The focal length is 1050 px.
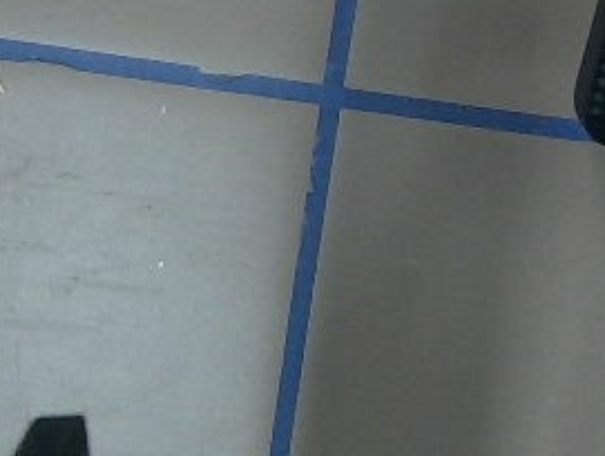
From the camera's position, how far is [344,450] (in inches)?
20.23

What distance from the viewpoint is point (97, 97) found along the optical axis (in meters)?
0.49

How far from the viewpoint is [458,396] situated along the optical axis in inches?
20.10

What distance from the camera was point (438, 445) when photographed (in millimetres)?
514

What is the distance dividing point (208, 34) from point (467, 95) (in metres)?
0.12

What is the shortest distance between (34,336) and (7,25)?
147 millimetres

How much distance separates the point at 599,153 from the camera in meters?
0.49

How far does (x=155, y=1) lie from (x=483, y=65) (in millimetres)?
156

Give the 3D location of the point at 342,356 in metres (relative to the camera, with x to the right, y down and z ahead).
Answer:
(0.019, 0.062, 0.507)

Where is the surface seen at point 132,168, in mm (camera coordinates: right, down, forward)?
(-80, -28, 491)

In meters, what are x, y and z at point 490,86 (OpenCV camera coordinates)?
(0.088, -0.067, 0.488)

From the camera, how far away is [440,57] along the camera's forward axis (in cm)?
48.6

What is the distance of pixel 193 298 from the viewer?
0.50 meters

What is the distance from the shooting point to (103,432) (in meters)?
0.51

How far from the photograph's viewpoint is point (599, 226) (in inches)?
19.64

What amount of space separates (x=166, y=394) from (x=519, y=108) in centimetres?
21.7

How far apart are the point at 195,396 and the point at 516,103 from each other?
0.682 feet

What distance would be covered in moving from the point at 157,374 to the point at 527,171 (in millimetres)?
202
